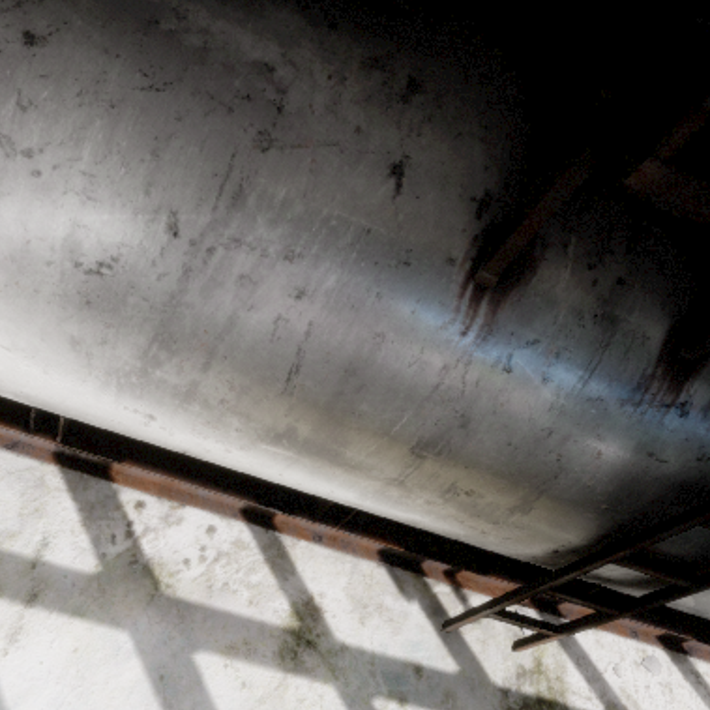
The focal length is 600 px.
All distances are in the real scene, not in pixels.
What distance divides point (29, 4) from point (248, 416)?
1.99 meters

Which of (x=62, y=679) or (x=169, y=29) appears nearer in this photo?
(x=169, y=29)

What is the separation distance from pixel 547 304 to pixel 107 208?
1.94m

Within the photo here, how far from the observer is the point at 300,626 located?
4.60 metres

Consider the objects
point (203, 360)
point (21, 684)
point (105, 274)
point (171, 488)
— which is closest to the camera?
point (105, 274)

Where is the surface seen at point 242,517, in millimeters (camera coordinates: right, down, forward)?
(-898, 1231, 4798)

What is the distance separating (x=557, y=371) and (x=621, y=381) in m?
0.31

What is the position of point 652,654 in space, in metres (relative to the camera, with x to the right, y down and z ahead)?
(2.56, 2.54, 5.77)

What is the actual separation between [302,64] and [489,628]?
4.64 meters

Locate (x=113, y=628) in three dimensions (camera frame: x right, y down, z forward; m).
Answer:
(-1.61, 1.76, 4.06)

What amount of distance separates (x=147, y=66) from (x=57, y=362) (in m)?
1.43

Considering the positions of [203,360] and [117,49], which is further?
[203,360]

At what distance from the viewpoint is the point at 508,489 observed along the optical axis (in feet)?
10.8

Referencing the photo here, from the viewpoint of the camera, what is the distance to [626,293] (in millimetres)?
2804

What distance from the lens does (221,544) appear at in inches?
183

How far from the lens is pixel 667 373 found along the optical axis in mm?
2950

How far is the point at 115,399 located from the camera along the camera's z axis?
9.78ft

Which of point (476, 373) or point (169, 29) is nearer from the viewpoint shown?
point (169, 29)

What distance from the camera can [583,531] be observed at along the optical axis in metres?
3.52

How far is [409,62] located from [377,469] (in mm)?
1991

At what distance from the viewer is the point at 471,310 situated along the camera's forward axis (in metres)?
2.69

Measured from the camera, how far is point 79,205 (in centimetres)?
229

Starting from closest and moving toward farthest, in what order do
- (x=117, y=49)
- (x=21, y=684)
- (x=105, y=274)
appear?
(x=117, y=49) → (x=105, y=274) → (x=21, y=684)
